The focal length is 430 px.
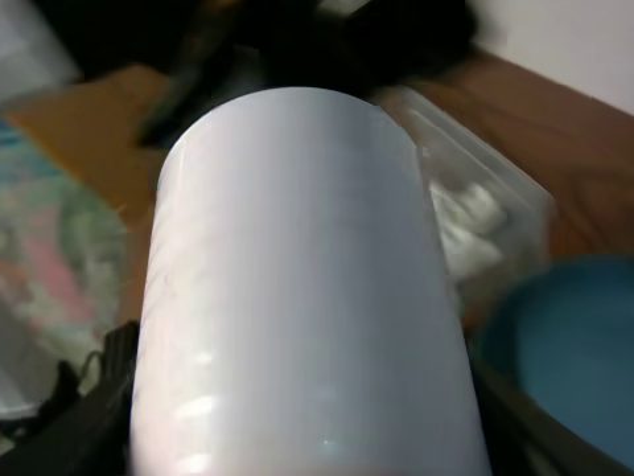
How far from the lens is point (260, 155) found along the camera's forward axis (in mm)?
85

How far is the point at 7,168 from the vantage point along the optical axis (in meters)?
0.85

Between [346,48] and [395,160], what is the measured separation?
72 millimetres

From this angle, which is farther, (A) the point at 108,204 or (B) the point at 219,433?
(A) the point at 108,204

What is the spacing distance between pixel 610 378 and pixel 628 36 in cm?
36.0

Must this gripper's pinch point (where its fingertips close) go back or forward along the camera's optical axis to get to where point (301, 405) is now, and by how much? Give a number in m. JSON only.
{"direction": "back", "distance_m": 0.030}

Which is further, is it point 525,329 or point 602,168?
point 602,168

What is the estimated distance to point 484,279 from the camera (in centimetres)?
42.2

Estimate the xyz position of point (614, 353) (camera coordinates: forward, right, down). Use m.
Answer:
(0.365, 0.244, 0.095)

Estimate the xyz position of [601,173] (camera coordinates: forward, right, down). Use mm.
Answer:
(492, 315, -71)

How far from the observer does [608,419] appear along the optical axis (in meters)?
0.34

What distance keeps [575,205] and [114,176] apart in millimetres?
852

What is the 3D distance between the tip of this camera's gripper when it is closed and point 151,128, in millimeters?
120

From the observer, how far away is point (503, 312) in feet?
1.29

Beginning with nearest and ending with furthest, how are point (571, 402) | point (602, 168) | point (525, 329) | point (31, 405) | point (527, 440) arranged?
point (527, 440) < point (571, 402) < point (525, 329) < point (31, 405) < point (602, 168)

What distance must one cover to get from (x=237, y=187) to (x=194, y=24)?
15.0 cm

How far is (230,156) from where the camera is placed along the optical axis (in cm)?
8.7

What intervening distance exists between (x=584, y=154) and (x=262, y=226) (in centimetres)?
55.8

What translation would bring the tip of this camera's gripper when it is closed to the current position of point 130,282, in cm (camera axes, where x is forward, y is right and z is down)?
(71.7, -35.8, 5.1)

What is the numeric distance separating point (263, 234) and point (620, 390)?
38.5cm

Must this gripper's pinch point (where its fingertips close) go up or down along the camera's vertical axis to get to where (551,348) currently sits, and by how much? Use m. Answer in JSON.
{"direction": "down", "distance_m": 0.063}

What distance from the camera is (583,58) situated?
55.1 cm

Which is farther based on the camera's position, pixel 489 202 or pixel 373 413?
pixel 489 202

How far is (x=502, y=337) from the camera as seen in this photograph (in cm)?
39.3

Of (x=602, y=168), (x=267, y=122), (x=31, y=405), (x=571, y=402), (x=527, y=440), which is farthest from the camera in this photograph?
(x=602, y=168)

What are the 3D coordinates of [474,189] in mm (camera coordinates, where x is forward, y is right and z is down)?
(524, 188, -58)

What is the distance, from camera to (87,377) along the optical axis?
0.57m
